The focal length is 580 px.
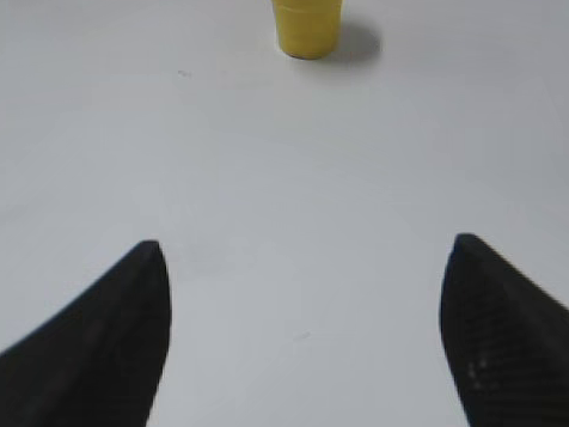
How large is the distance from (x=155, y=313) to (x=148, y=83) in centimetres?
35.8

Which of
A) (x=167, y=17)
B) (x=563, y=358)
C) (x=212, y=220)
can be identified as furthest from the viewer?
(x=167, y=17)

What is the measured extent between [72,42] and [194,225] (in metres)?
0.21

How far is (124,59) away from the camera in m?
0.46

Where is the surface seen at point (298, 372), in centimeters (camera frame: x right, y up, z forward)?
(0.8, -8.4, 32.1)

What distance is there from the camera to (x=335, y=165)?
1.287 feet

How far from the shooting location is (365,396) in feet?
1.02

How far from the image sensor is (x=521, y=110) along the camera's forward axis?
1.345ft

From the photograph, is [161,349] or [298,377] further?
[298,377]

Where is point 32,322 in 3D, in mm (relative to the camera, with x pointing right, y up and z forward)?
(-140, -60, 345)

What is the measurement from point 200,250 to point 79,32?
0.23 metres

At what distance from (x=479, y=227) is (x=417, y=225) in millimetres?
38

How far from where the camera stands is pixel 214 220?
0.37 m

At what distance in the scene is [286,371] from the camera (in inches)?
12.67

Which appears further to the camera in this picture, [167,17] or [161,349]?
[167,17]

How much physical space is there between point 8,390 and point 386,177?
0.33 meters

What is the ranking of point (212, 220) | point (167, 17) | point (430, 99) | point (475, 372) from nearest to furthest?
point (475, 372) → point (212, 220) → point (430, 99) → point (167, 17)

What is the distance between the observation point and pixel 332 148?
15.74 inches

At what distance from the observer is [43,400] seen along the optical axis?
71 millimetres

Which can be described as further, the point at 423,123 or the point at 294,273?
the point at 423,123

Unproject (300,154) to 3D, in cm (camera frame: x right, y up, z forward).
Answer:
(1.1, 4.0, 39.9)

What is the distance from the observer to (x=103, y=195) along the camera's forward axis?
0.39 m

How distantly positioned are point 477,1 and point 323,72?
155 millimetres
